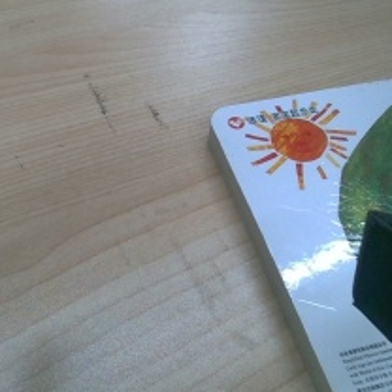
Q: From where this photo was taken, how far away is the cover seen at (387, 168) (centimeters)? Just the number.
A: 16.8
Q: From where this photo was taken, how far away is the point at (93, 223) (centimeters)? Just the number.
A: 15.0
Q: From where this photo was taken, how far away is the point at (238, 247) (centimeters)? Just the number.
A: 15.3
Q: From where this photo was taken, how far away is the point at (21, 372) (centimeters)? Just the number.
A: 11.7
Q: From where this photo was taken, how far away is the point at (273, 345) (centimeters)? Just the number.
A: 13.5
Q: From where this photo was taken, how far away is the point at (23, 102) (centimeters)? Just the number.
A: 18.0
